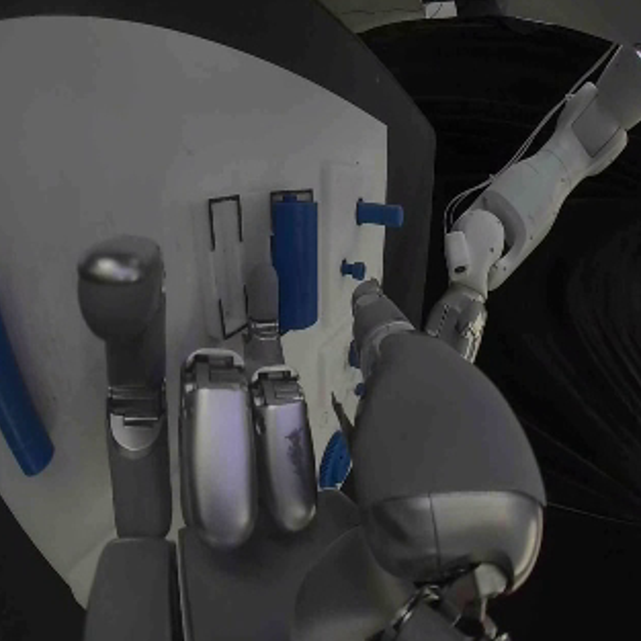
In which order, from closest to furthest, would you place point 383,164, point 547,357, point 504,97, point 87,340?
1. point 87,340
2. point 383,164
3. point 547,357
4. point 504,97

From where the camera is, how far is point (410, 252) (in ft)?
1.565

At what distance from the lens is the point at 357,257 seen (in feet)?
0.882

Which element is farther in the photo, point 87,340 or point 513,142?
point 513,142

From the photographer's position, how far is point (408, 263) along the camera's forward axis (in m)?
0.475

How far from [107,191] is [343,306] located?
206 mm

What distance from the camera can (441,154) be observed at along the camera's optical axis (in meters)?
1.162

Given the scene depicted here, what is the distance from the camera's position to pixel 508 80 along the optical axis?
2.963 feet

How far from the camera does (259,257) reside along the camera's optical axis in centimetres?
14.1

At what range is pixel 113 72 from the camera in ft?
0.235

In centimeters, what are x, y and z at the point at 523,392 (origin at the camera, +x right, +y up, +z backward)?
(61.3, -16.9, -69.0)

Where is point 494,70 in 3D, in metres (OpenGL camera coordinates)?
(0.789, 0.919, -0.919)

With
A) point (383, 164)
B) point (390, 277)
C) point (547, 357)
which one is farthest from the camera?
point (547, 357)

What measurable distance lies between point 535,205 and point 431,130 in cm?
29.3

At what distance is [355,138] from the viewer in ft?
0.783

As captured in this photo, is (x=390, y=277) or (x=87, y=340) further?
(x=390, y=277)

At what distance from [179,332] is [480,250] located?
396 millimetres

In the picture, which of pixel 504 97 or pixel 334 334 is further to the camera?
pixel 504 97

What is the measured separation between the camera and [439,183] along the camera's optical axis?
1.185m

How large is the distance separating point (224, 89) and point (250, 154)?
0.033 meters

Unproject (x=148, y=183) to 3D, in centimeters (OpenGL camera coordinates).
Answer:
(-7.1, 4.6, -9.6)

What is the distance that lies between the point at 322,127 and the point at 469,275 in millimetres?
282

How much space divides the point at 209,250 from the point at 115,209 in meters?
0.050
